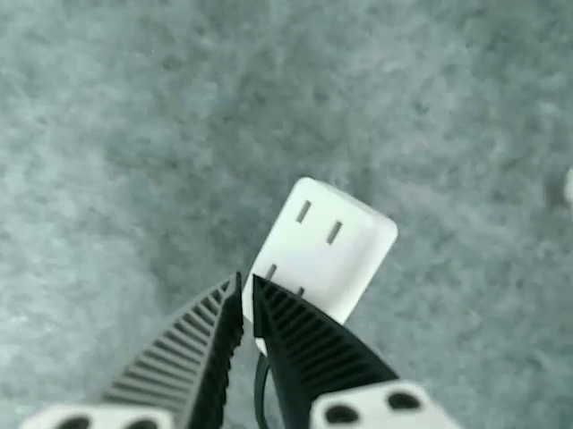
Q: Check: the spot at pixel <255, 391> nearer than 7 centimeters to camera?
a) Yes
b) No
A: b
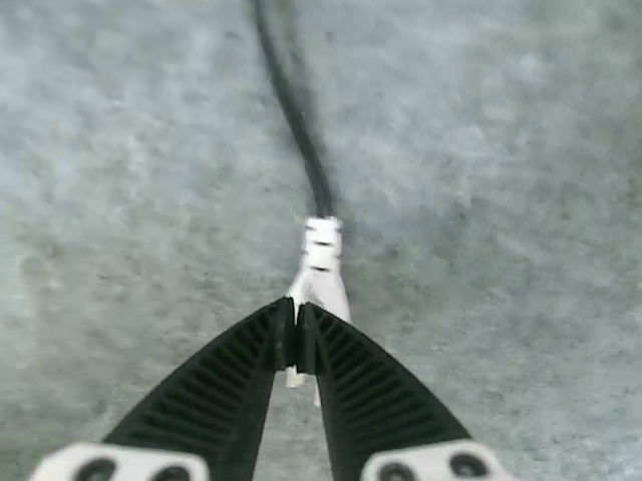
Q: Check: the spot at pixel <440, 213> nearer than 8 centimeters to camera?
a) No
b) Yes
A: a
